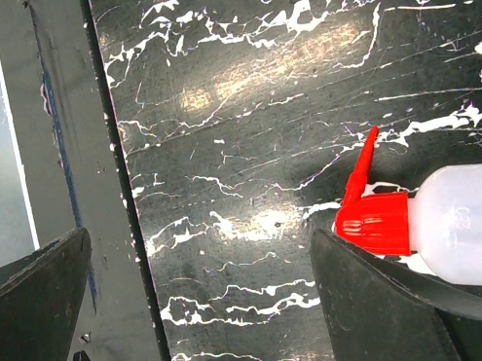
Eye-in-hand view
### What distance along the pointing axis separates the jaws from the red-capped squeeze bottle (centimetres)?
1.8 centimetres

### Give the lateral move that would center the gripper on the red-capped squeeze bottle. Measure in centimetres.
right 11.8 centimetres

